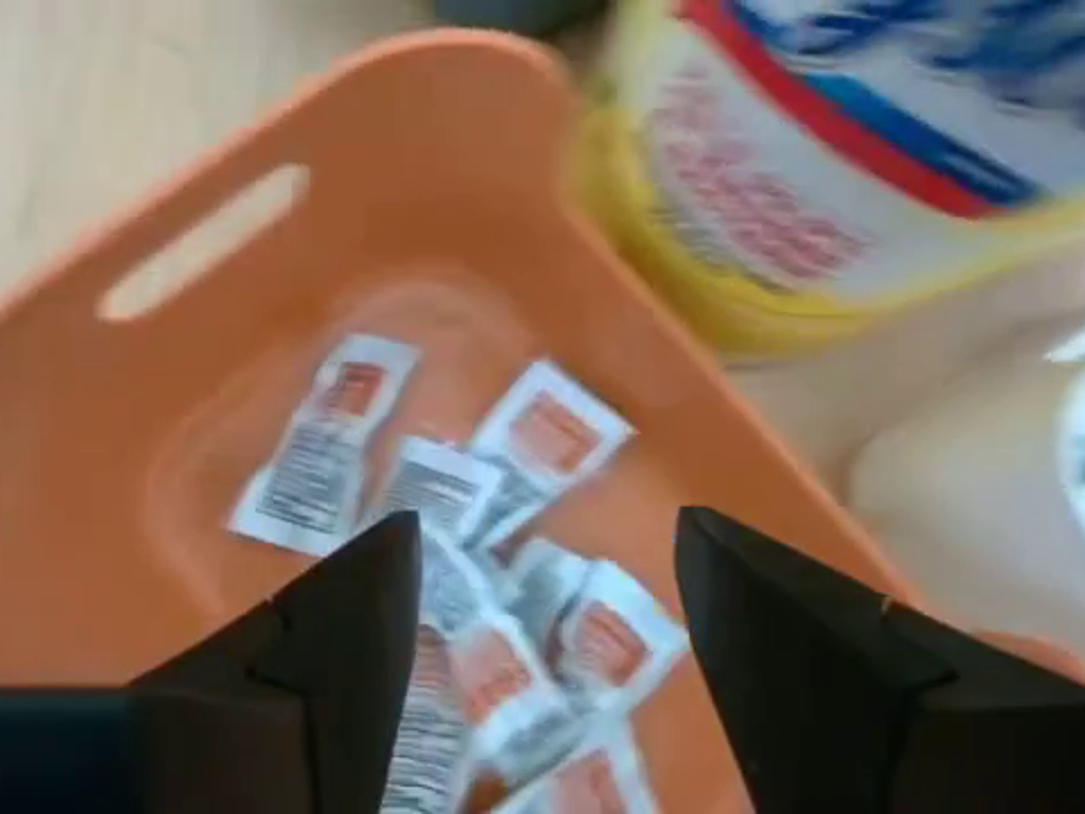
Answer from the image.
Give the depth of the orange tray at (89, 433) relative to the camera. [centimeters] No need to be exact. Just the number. 16
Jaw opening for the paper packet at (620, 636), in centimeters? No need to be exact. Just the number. 3
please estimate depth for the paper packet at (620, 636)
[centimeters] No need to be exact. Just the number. 19
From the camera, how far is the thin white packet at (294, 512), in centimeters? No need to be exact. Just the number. 18
